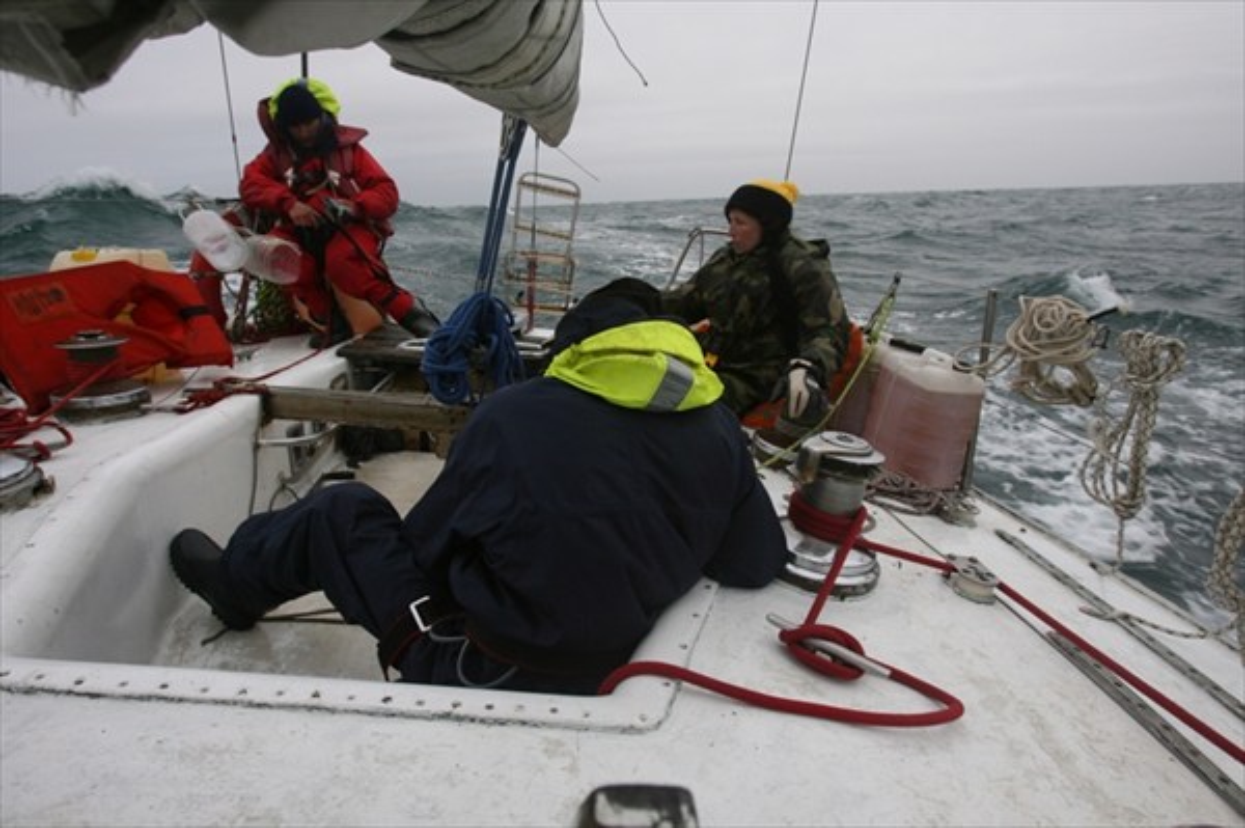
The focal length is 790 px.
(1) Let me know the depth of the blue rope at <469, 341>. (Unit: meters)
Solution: Roughly 2.37m
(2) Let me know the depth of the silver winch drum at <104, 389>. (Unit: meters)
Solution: Roughly 2.08m
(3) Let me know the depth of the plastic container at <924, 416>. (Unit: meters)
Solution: Roughly 2.28m
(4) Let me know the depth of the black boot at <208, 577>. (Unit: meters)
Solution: Roughly 1.77m
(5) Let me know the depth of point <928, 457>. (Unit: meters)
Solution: Roughly 2.27m
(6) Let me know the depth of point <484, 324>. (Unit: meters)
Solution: Roughly 2.42m
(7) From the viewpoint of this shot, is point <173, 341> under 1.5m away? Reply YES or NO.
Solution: NO
